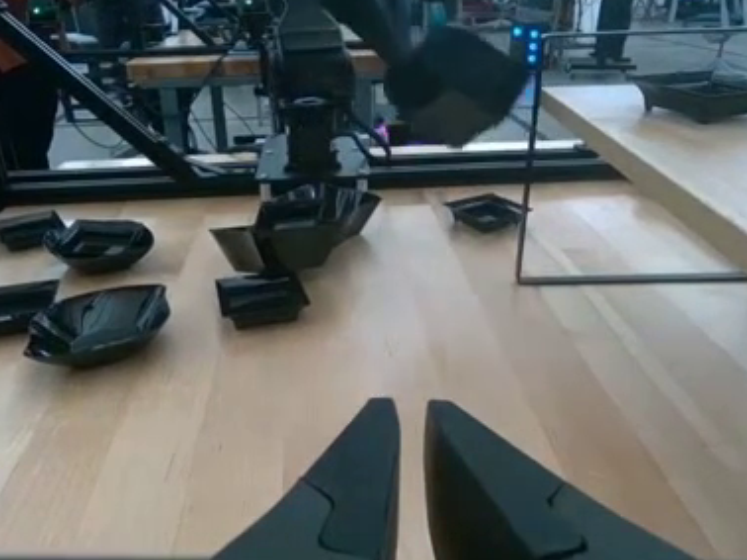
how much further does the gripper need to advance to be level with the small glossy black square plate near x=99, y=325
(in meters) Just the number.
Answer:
0.308
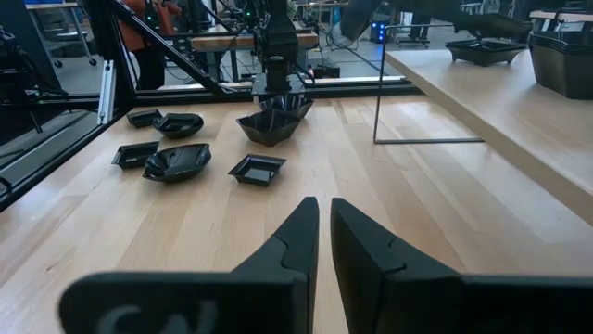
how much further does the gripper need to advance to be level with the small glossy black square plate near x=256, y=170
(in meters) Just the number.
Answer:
0.307
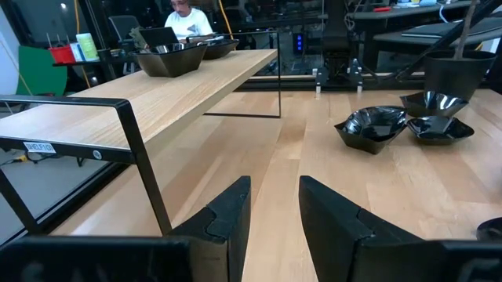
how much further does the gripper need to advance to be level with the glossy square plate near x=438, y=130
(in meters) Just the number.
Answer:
0.289
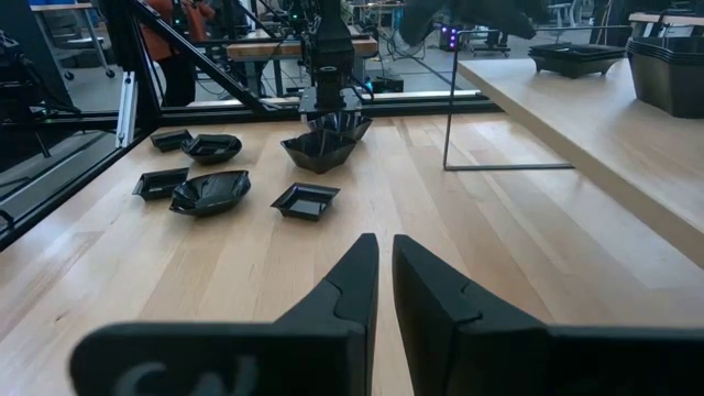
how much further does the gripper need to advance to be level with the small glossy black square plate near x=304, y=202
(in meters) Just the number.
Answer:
0.304
